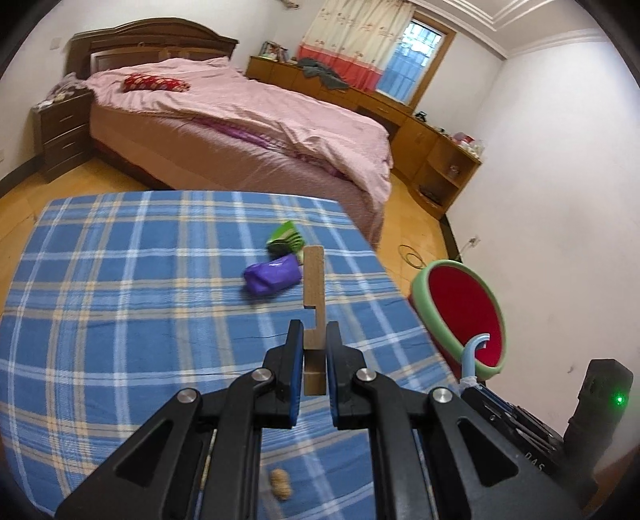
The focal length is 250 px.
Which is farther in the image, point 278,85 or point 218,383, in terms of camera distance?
point 278,85

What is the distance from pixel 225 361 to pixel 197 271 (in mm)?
111

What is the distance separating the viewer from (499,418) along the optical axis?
0.403 feet

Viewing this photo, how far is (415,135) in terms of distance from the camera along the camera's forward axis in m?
2.508

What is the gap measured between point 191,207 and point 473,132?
325.0 centimetres

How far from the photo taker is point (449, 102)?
95.78 inches

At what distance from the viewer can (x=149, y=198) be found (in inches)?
11.93

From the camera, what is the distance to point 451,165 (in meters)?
2.279

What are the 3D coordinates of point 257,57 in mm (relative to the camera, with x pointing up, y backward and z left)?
(2872, -2438, 820)

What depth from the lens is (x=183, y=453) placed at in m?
0.040

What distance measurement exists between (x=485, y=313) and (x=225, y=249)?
51.8 centimetres

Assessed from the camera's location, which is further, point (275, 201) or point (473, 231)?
point (473, 231)

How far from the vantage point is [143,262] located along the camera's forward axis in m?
0.234

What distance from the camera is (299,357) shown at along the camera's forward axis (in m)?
0.092

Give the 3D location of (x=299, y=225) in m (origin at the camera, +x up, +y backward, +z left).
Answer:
(0.062, -0.388, 0.028)

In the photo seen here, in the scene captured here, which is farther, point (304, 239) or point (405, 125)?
point (405, 125)

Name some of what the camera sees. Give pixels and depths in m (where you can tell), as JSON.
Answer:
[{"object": "blue plaid table", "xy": [120, 321], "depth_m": 0.179}, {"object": "purple wrapper", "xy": [273, 274], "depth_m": 0.266}, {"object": "notched wooden stick", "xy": [313, 280], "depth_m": 0.124}, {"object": "pink quilt", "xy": [239, 119], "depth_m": 0.826}, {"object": "green packet", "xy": [286, 235]}]

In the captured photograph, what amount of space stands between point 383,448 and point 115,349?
233 millimetres
